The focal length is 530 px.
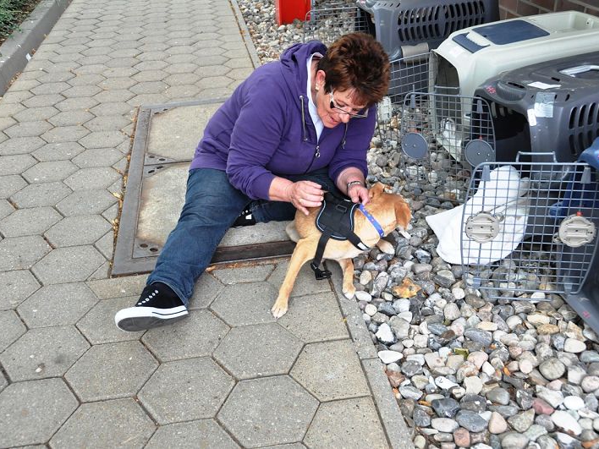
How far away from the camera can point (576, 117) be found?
2.26 metres

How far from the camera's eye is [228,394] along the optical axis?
199 centimetres

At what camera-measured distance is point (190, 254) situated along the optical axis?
2410 millimetres

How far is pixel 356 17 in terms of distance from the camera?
4.23 m

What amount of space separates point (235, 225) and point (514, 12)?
2.78 metres

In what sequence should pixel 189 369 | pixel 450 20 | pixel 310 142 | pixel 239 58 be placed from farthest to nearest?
pixel 239 58 → pixel 450 20 → pixel 310 142 → pixel 189 369

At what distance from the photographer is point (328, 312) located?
2.37m

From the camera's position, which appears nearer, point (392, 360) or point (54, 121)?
point (392, 360)

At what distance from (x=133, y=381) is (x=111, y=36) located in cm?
535

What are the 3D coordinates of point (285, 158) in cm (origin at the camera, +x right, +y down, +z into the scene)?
(-7, -31, 253)

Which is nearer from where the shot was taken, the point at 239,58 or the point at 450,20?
the point at 450,20

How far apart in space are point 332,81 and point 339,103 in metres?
0.10

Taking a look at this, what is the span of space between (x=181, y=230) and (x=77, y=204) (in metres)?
1.06

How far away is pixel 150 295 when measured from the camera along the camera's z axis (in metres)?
2.21

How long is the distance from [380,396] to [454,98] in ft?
6.80

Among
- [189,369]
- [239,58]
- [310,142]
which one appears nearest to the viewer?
[189,369]

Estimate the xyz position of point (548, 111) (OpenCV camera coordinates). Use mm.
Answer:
(1050, -478, 2252)

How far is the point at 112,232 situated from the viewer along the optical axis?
2.93 meters

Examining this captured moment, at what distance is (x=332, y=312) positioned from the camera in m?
2.38

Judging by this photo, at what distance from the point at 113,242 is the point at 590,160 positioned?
228cm

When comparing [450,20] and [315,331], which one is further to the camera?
[450,20]

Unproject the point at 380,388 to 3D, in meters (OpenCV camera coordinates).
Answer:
(0.31, 0.62, 2.01)

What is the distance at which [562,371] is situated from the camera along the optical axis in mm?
2064
